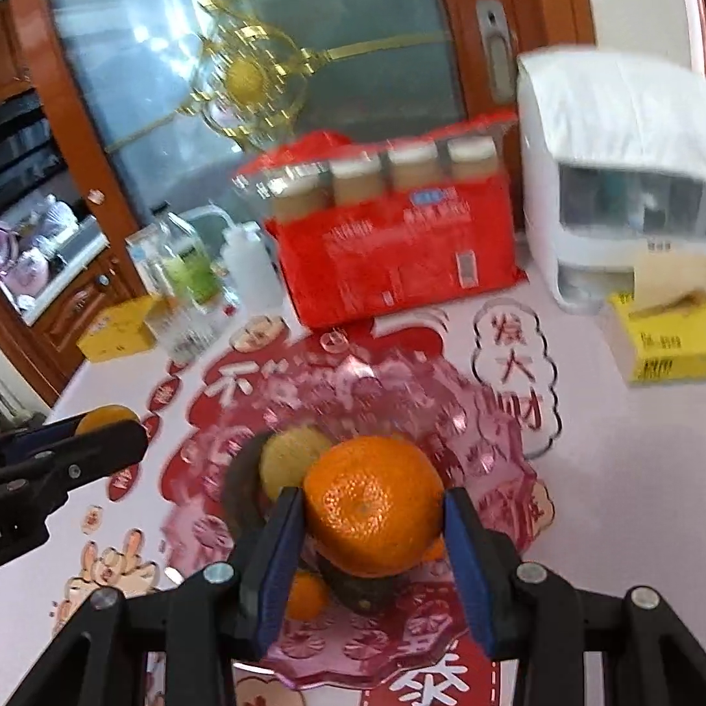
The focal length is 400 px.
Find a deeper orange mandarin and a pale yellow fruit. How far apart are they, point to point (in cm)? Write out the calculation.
Deeper orange mandarin: pixel (372, 505), depth ≈ 10.6 cm
Pale yellow fruit: pixel (291, 457), depth ≈ 28.3 cm
Difference across the image ≈ 6.2 cm
Depth difference = 28.3 - 10.6 = 17.7 cm
Distance = √(difference across the image² + depth difference²) = √(6.2² + 17.7²) = 18.8 cm
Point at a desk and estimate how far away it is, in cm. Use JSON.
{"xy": [697, 466], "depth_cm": 26.3}
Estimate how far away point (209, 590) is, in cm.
7.0
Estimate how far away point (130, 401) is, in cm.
49.9
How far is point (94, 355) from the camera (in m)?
0.599
